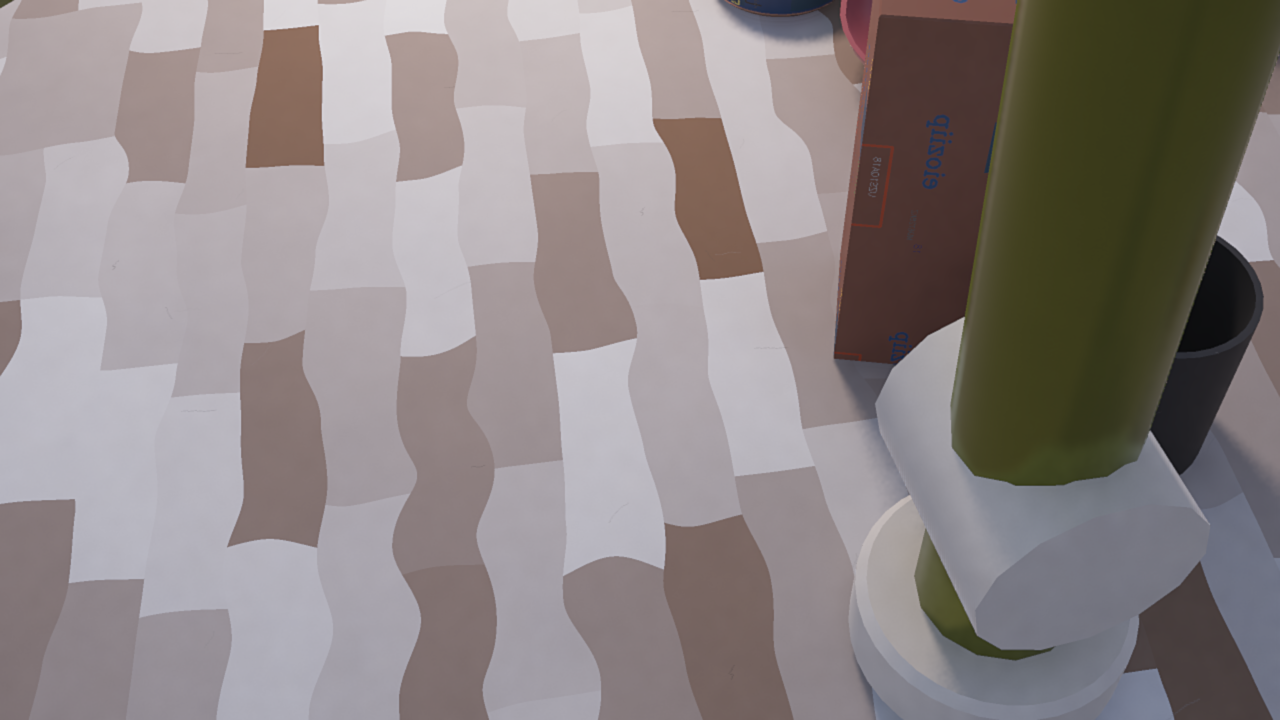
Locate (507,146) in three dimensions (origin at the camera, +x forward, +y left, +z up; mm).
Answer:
(777, 71, 114)

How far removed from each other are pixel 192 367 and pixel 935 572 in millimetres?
358

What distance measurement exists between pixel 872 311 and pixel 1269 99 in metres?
0.305

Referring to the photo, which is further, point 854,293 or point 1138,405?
point 854,293

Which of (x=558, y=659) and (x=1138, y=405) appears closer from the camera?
(x=1138, y=405)

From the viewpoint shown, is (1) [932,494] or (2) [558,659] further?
(2) [558,659]

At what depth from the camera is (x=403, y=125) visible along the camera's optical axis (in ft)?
2.591

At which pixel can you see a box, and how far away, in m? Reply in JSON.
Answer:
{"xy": [918, 171], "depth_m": 0.584}

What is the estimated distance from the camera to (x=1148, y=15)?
31.8 centimetres

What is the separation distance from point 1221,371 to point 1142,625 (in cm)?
10.6

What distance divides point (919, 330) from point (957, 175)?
94mm

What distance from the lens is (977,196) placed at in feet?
1.933

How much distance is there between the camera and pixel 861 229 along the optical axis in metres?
0.612

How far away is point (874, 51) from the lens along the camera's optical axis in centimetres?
54.3

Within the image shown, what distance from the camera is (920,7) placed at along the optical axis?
533mm

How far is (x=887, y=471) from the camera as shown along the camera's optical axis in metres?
0.634

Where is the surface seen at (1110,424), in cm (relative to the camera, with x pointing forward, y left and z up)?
(42.9, -13.9, -1.9)

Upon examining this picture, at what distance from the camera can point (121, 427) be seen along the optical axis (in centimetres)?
65.6
